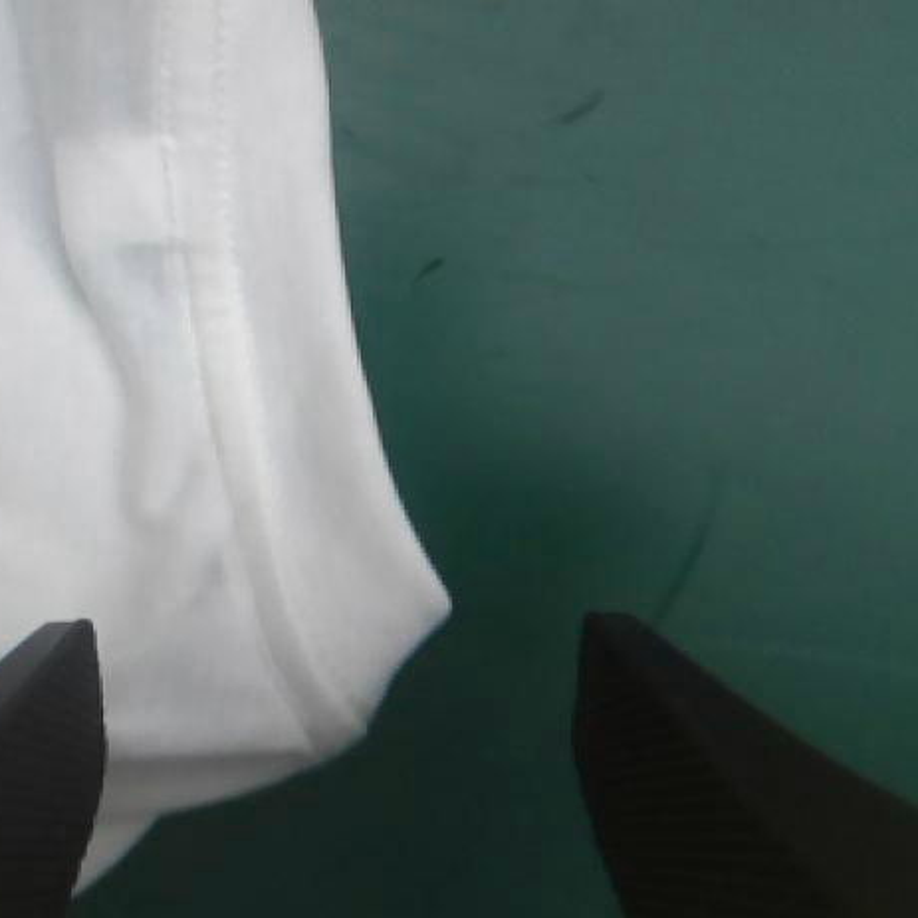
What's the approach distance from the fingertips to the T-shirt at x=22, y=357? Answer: ~4.0 cm
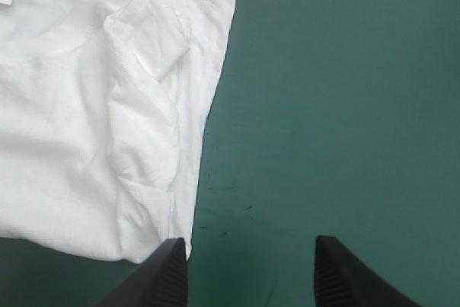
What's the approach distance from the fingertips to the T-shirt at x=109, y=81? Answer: ~23.5 cm
